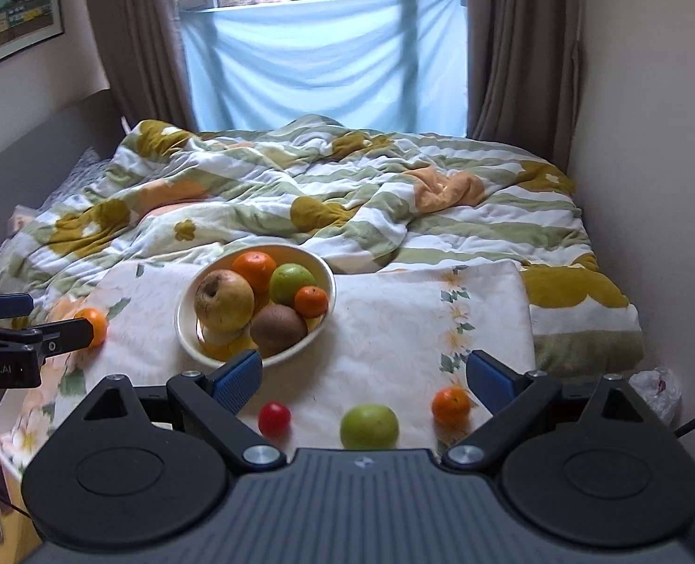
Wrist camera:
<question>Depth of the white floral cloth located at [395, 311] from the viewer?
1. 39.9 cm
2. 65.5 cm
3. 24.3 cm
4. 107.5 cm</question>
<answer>1. 39.9 cm</answer>
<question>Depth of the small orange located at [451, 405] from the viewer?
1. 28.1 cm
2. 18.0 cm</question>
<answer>1. 28.1 cm</answer>
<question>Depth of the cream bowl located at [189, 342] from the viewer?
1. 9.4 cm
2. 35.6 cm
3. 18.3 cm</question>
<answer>2. 35.6 cm</answer>
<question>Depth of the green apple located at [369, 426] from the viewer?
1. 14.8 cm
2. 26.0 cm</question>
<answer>2. 26.0 cm</answer>
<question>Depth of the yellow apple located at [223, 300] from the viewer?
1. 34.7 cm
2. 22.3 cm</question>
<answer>1. 34.7 cm</answer>
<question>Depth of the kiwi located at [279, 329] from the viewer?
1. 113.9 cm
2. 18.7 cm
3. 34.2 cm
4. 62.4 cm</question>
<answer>3. 34.2 cm</answer>
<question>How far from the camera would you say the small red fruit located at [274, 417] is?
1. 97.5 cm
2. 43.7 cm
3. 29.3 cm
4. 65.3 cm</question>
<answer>3. 29.3 cm</answer>
